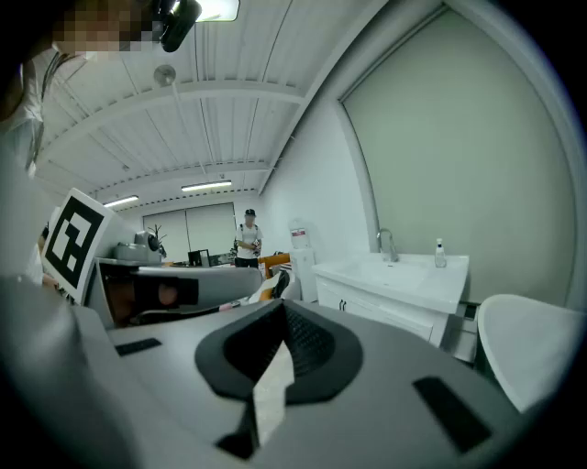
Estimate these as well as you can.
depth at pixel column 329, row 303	1.042 m
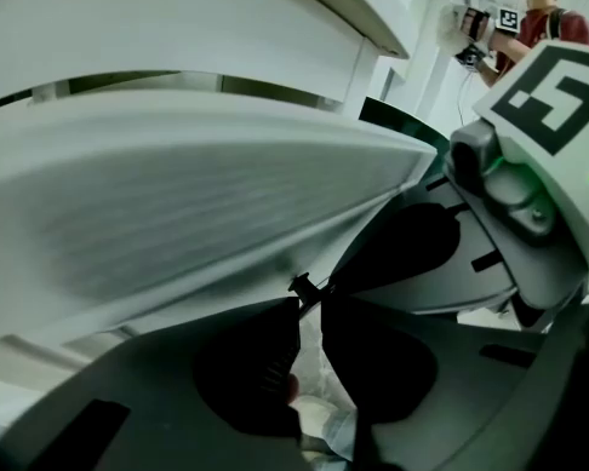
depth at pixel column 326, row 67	0.145 m
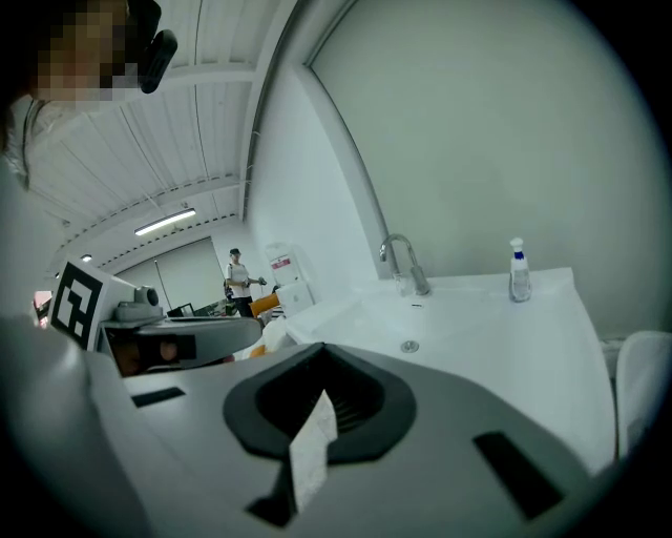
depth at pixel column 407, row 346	0.508 m
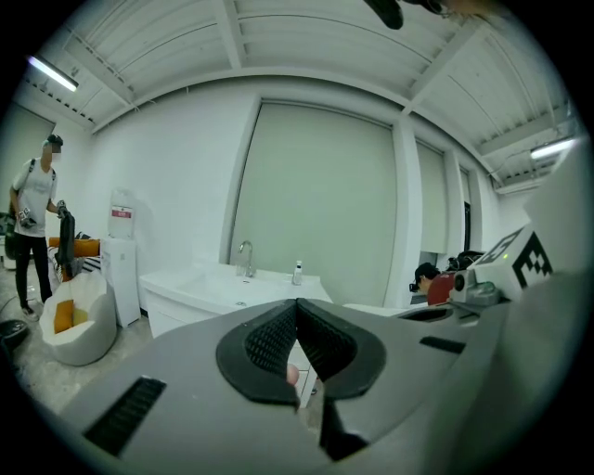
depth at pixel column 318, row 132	1.221 m
